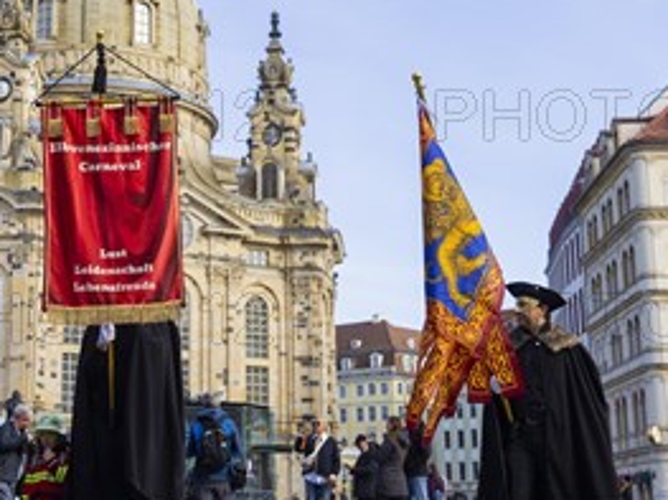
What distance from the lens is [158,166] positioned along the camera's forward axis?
9702mm

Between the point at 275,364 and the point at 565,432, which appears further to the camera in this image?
the point at 275,364

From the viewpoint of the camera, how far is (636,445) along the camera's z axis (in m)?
57.8

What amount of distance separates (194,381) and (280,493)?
685 cm

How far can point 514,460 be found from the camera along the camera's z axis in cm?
962

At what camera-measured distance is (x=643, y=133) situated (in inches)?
2233

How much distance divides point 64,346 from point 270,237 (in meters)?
12.8

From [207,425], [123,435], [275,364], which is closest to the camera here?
[123,435]

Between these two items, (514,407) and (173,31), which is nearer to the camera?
(514,407)

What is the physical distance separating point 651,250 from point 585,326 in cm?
1328

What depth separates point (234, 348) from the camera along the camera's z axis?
69007 millimetres

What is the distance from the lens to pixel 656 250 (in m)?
55.3

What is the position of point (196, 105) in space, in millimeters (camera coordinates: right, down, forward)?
(-7581, -8023, 75902)

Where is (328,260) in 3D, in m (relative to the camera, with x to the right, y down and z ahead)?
(-0.31, 0.54, 75.70)

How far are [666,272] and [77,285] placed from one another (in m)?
48.0

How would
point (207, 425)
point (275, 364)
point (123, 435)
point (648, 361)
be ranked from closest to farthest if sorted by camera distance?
point (123, 435) → point (207, 425) → point (648, 361) → point (275, 364)

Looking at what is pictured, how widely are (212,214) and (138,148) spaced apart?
5954 centimetres

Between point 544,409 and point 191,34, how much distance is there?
2726 inches

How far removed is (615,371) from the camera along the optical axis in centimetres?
6031

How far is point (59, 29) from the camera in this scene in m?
74.2

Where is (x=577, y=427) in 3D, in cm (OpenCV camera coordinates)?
(163, 119, 962)

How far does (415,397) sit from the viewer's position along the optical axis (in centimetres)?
982
